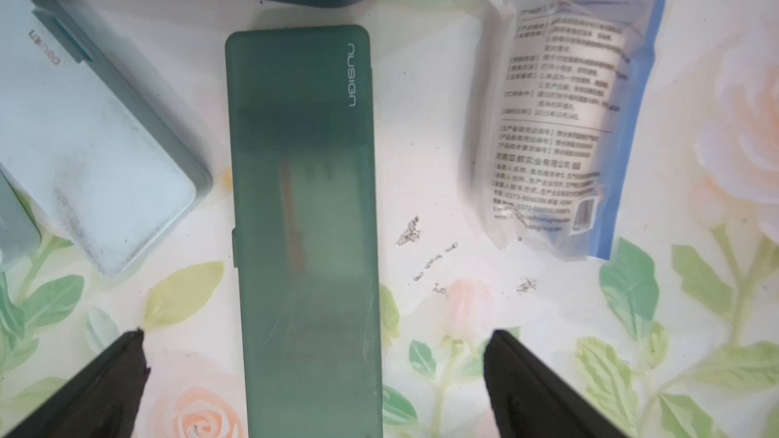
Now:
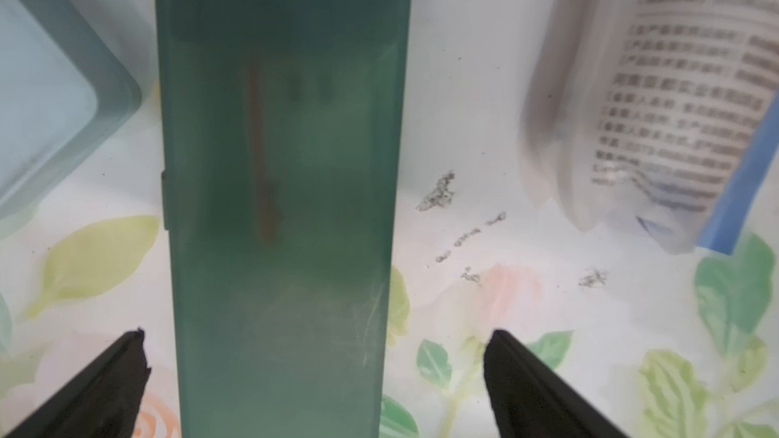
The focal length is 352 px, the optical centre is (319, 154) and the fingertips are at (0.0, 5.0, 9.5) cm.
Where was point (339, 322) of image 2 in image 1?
[348, 321]
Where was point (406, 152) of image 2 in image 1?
[385, 205]
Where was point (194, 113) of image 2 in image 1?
[252, 193]
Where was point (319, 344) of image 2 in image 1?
[336, 339]
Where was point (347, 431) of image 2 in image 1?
[359, 403]
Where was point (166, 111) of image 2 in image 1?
[235, 192]
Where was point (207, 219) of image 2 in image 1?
[260, 258]
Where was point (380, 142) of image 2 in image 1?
[364, 202]
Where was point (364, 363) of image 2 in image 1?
[367, 349]
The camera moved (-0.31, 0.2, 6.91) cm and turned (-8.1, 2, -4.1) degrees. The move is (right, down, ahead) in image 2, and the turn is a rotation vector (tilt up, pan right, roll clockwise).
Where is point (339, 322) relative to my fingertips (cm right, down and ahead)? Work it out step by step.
In image 1: (348, 321)
Lens distortion: small
With the camera's turn undone = (348, 321) rotated by (8.1, -2, 4.1) degrees = (325, 264)
Parallax in y = 264 - 322 = -58 px
Pixels from centre = 264 - 154 = 110 px
Depth = (focal length * move down - pixels from centre * move ahead) / parallax = (352 * 0.2 - 110 * 6.91) / (-58) = (70.4 - 760.1) / (-58) = -689.7 / (-58) = 11.9 cm
Right of the camera: about 0.7 cm
Down from the camera: about 5.3 cm
From the fingertips = (right, down, depth) - fingertips = (0.7, 5.3, 11.9) - (0.0, 5.0, 9.5) = (0.7, 0.3, 2.4) cm
If I closed now, would that point be between the fingertips? no
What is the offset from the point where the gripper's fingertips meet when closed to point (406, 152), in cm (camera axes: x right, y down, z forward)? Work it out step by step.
In image 1: (385, 205)
Lens distortion: small
With the camera's turn undone = (385, 205) rotated by (8.1, -2, 4.1) degrees = (370, 159)
Parallax in x = 370 - 406 = -36 px
Pixels from centre = 370 - 319 = 51 px
Depth = (focal length * move right - pixels from centre * move ahead) / parallax = (352 * (-0.31) - 51 * 6.91) / (-36) = (-109.12 - 352.41) / (-36) = -461.53 / (-36) = 12.8 cm
Right of the camera = (x - centre x) * depth / focal length = (406 - 319) * 12.8 / 352 = 3.2 cm
Down from the camera = (y - centre y) * depth / focal length = (152 - 154) * 12.8 / 352 = -0.1 cm
From the fingertips = (right, down, depth) - fingertips = (3.2, -0.1, 12.8) - (0.0, 5.0, 9.5) = (3.2, -5.1, 3.3) cm
If I closed now, would that point be between the fingertips? no
